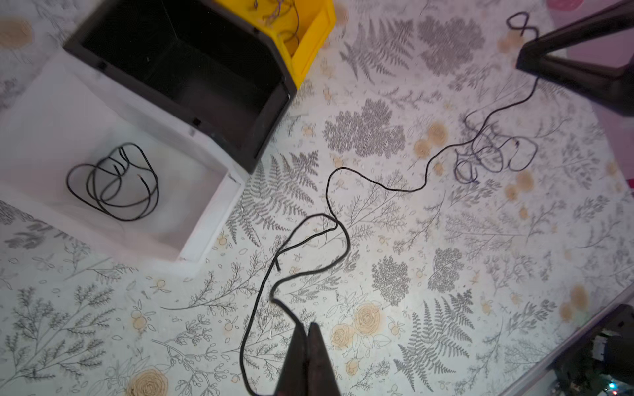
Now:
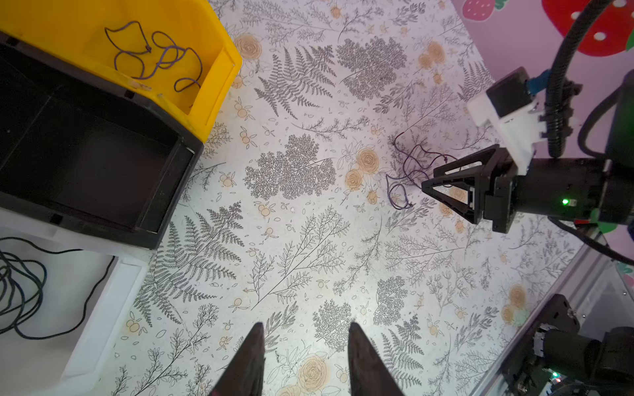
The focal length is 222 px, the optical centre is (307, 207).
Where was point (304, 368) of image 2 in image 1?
[360, 312]
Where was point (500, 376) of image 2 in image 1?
[552, 371]
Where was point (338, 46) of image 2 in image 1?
[419, 21]
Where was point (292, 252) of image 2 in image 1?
[358, 205]
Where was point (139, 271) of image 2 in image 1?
[239, 188]
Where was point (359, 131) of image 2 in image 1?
[431, 104]
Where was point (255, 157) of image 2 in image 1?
[334, 113]
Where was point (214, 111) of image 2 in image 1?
[309, 63]
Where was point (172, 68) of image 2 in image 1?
[275, 22]
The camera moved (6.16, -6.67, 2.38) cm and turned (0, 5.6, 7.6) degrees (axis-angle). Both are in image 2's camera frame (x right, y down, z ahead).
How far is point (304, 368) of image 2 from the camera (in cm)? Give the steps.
Match in image 1: (360, 312)
Lens distortion: small, but non-square pixels can throw off triangulation
Depth by eye ≈ 27.9 cm
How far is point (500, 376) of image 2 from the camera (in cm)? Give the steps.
Match in image 1: (552, 371)
Lens distortion: small, but non-square pixels can throw off triangulation
Depth by eye ≈ 36.0 cm
